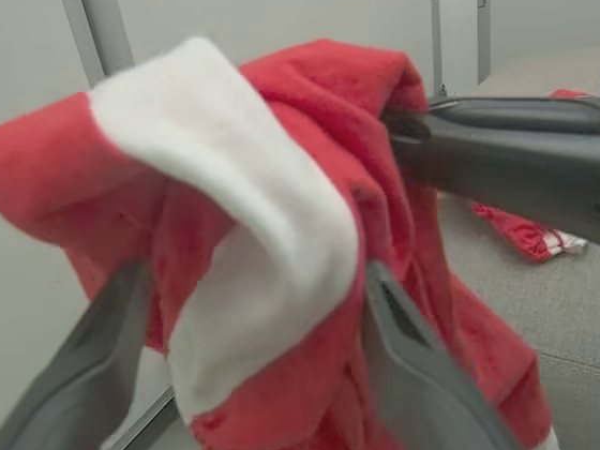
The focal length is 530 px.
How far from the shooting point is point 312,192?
0.292ft

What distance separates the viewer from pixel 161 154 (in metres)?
0.083

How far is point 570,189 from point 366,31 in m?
1.161

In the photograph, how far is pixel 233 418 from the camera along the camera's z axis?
0.372 feet

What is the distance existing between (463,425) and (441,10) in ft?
5.571

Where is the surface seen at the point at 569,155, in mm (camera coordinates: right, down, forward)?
(64, -16, 129)

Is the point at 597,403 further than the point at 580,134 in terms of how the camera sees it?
Yes

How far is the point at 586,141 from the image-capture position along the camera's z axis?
0.429 ft

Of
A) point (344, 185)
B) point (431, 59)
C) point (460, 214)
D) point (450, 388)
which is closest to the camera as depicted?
point (450, 388)

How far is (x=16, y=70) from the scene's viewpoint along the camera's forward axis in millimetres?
536

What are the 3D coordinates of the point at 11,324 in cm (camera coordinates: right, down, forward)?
(-32.1, 11.0, 55.9)

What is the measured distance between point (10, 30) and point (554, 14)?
1.371 meters

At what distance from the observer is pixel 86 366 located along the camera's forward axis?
7.6 cm

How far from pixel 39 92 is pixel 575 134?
56.6 centimetres

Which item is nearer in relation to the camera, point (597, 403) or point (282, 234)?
point (282, 234)

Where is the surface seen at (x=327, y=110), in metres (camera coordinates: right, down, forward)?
(0.006, -0.025, 0.114)

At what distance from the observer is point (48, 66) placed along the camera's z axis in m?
0.566

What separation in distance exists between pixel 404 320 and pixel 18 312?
589mm

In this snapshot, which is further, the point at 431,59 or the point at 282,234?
the point at 431,59

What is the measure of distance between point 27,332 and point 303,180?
1.946 ft

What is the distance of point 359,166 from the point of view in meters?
0.111

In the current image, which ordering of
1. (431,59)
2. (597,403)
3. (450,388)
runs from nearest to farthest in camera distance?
(450,388), (597,403), (431,59)

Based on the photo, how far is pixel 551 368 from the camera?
14.60 inches
